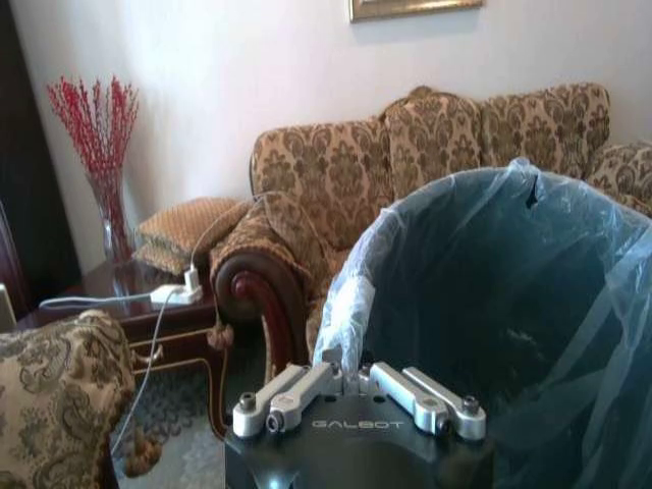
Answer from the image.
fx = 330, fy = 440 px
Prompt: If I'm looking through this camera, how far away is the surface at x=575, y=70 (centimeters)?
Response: 221 cm.

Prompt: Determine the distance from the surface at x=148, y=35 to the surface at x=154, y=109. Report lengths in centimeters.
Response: 31 cm.

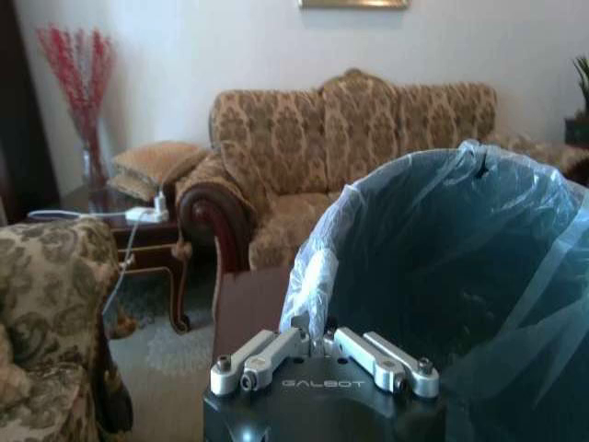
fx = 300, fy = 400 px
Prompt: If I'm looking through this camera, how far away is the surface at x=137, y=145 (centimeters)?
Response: 219 cm.

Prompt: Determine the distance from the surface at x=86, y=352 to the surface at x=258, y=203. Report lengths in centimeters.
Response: 93 cm.

